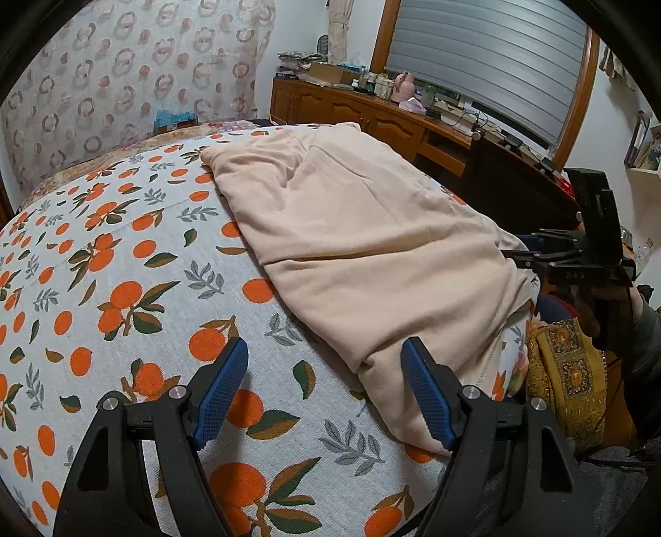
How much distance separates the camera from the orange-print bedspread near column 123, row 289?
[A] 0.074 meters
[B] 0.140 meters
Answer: [B] 0.140 meters
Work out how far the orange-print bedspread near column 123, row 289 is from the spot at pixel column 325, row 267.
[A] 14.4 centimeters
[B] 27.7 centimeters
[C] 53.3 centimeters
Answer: [A] 14.4 centimeters
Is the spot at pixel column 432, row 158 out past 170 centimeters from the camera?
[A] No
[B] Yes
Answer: [A] No
